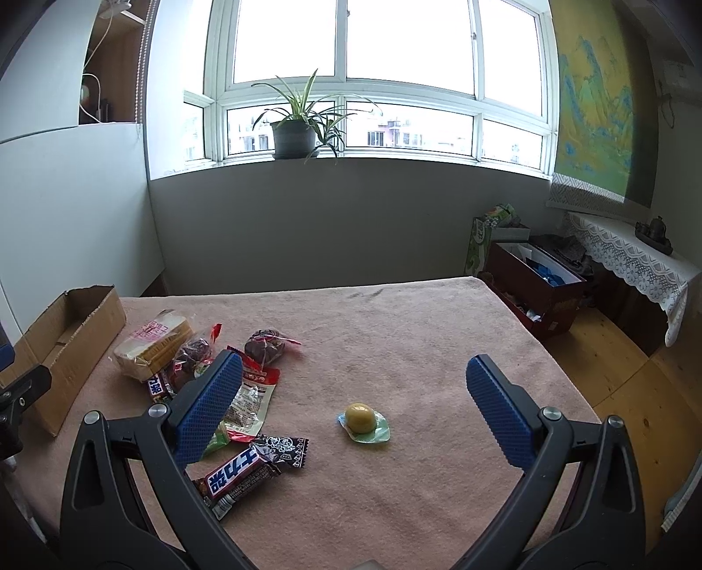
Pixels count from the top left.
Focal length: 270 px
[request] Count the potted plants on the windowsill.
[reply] There is one potted plant on the windowsill.
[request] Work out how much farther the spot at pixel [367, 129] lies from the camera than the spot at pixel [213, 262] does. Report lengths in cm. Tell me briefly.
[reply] That's about 58.1 centimeters.
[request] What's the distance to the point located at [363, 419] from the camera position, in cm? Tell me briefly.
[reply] The depth is 20.9 centimeters.
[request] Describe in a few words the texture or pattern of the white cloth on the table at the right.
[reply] Lacy, with a scalloped edge
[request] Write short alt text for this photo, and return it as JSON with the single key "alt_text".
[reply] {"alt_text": "A robot gripper with blue pads over a pink cloth-covered surface holding packaged snacks, with a bright window behind."}
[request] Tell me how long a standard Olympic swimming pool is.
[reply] A standard Olympic swimming pool is 50 metres long.
